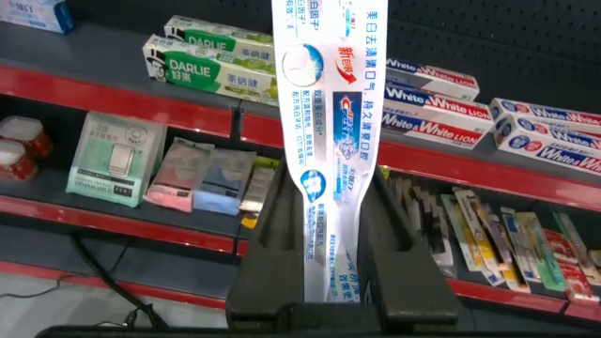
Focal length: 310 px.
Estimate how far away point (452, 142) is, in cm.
45.2
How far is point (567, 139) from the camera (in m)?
0.45
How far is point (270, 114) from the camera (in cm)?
44.1
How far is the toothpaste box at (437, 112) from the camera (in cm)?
43.1
